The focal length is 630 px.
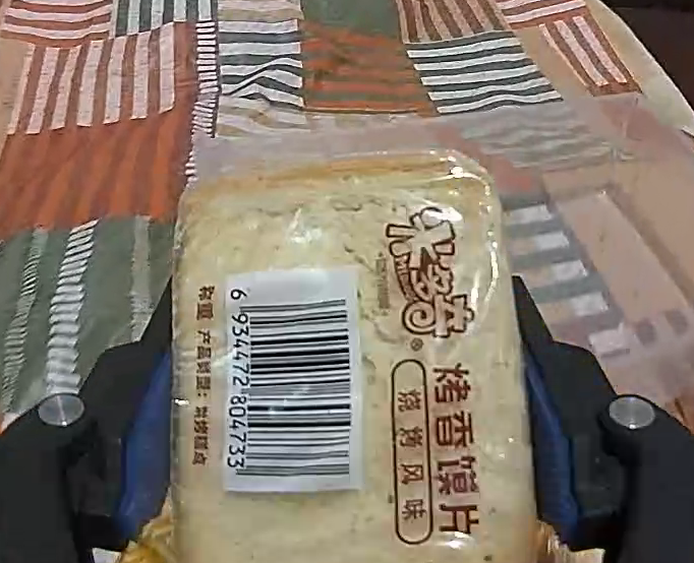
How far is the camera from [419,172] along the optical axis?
0.10 m

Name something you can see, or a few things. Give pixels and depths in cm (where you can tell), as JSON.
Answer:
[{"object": "clear plastic container", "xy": [645, 228]}, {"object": "patchwork quilt", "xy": [106, 126], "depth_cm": 47.6}]

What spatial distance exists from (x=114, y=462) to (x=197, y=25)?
531mm

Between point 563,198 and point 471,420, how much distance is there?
315 mm

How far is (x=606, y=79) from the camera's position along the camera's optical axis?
1.865ft

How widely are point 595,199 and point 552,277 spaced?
79mm

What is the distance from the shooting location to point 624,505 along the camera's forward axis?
0.07 metres

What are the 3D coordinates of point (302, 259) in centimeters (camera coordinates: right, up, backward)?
(-0.7, 0.3, -10.1)

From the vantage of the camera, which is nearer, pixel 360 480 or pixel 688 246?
pixel 360 480

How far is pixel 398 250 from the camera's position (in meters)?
0.10

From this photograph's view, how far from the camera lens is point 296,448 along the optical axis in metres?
0.09

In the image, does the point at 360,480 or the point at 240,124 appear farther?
the point at 240,124

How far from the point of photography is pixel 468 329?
96 mm

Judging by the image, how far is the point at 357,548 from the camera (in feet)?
0.29

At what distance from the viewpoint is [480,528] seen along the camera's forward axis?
0.288 ft

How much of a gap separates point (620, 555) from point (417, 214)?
6.2 cm

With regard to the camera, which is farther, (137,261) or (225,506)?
(137,261)

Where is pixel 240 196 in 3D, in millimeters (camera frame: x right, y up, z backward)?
(-18, 14, -105)
